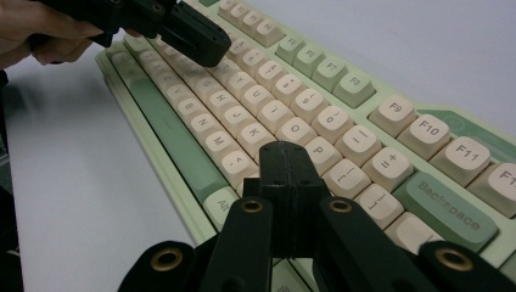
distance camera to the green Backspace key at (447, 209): 10.9cm.
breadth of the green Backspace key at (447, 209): 1.7cm.
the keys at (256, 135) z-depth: 15.0cm.
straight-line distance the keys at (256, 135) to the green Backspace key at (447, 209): 9.5cm.
